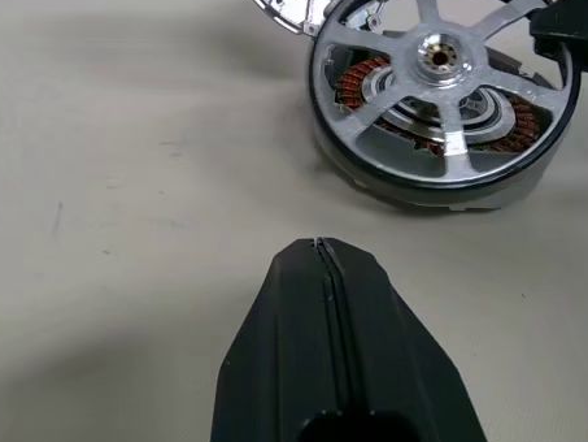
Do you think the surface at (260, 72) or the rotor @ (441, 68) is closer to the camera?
The rotor @ (441, 68).

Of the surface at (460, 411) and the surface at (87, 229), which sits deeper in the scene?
The surface at (87, 229).

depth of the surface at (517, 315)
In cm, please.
Approx. 15cm.

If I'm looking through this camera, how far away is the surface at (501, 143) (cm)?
Approx. 17cm.

